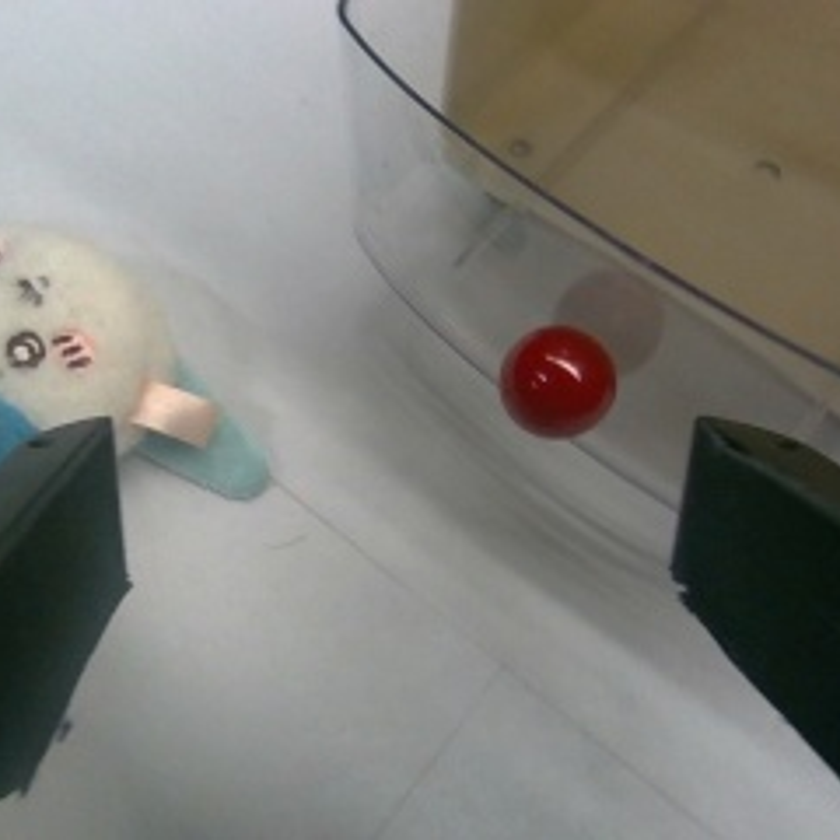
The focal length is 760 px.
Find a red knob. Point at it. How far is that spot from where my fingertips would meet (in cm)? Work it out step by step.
Where the fingertips would meet: pixel (391, 463), depth ≈ 11.2 cm
Red knob: pixel (558, 379), depth ≈ 11.8 cm
Ahead = object depth - fingertip depth = 11.8 - 11.2 = 0.6 cm
Right of the fingertips ≈ 2.6 cm
Down from the fingertips ≈ -1.3 cm
Straight-line distance = √(ahead² + right² + down²) = √(0.6² + 2.6² + (-1.3)²) = 3.0 cm
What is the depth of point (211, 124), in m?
0.217
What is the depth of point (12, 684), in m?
0.068
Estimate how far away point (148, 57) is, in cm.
22.9
